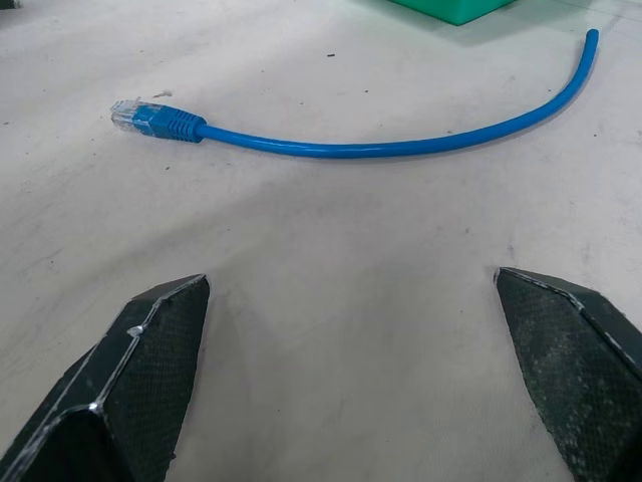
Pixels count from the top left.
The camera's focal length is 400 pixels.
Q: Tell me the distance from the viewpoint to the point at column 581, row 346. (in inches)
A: Approx. 3 in.
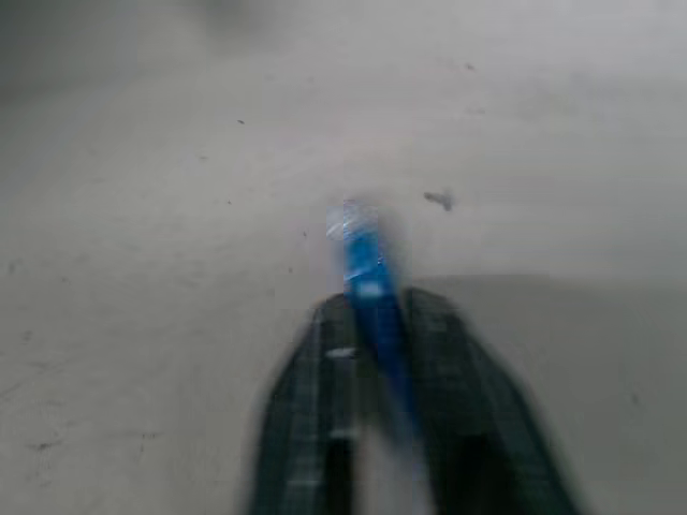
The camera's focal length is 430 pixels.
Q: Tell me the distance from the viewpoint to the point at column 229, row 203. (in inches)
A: Approx. 5 in.
